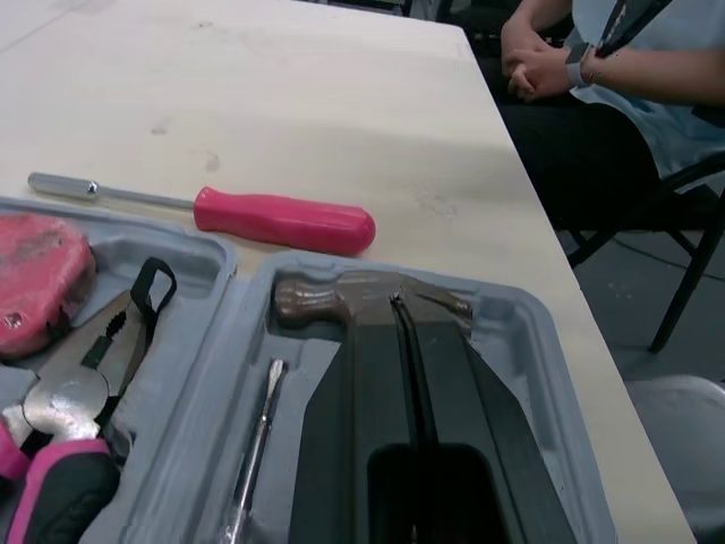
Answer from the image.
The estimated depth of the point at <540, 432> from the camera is 151 mm.
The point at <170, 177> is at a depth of 249 mm.
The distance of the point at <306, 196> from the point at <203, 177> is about 60 mm.
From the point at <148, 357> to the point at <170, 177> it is 137 mm.
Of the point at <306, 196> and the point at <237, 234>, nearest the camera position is the point at <237, 234>.
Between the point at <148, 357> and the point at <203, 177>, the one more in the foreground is the point at <148, 357>.
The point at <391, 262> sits 223 mm from the camera.
